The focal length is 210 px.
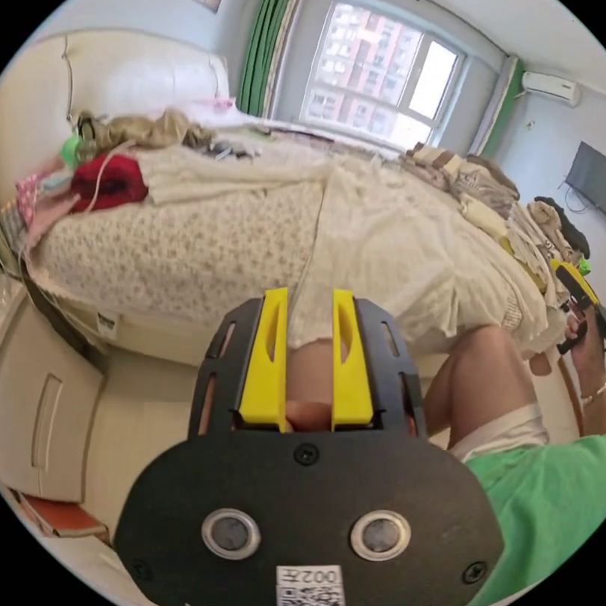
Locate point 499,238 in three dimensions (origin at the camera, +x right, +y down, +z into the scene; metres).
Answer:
(0.711, -0.224, 0.533)

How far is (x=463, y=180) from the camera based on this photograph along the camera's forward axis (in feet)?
2.525

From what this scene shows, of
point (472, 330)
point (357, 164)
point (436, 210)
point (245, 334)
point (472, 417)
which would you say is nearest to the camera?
point (245, 334)

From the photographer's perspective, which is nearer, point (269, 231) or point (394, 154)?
point (269, 231)

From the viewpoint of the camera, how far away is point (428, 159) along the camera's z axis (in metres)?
0.834

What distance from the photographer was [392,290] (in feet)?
1.015

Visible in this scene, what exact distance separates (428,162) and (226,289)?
1.190 metres

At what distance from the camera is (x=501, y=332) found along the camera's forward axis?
30.4 centimetres

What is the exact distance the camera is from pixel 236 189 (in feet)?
1.166

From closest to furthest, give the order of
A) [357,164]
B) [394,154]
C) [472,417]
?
[472,417]
[357,164]
[394,154]

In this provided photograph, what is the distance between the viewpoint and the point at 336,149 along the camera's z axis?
0.906 m

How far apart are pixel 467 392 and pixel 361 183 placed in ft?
1.762

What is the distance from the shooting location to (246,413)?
0.209 ft

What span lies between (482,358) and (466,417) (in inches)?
4.19

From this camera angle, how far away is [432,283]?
33.0 cm

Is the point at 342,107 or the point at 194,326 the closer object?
the point at 194,326

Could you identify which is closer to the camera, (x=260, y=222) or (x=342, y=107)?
(x=260, y=222)

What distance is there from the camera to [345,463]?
4.6 centimetres

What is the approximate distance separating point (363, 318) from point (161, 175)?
0.402 metres

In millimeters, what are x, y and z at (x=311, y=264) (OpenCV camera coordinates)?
(12, -54, 292)

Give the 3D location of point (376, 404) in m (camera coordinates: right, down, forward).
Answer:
(0.024, 0.035, 0.064)

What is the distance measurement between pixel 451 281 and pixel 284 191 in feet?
1.208

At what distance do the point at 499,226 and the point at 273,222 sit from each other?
2.862ft
